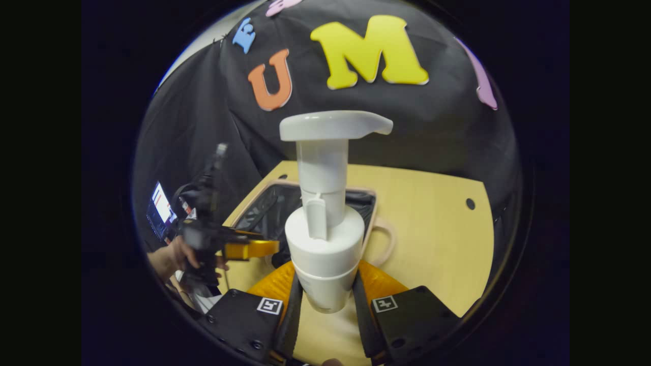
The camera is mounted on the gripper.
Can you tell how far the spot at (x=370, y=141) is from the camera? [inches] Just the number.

22.7

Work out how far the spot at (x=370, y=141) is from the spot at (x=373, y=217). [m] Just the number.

0.329

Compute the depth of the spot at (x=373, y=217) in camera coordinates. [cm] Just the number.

42.3

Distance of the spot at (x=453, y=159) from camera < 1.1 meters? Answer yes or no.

yes

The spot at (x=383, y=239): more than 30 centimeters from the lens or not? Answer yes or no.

yes

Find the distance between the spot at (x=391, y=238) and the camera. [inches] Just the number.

15.9

